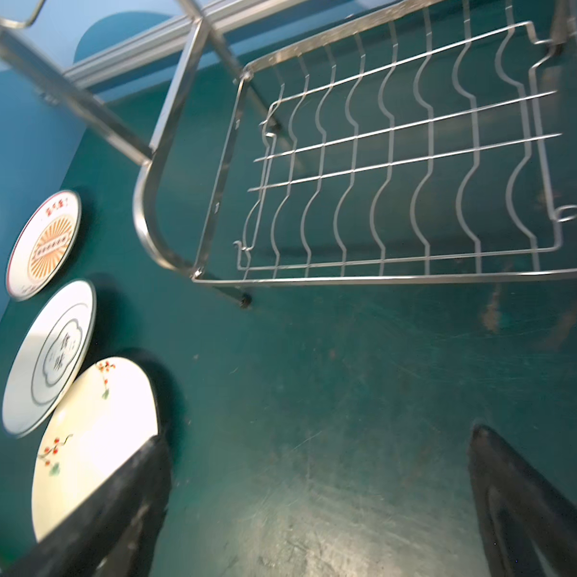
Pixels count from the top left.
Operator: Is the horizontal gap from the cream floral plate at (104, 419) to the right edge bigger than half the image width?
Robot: Yes.
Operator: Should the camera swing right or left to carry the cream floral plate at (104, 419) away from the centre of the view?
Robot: Right.
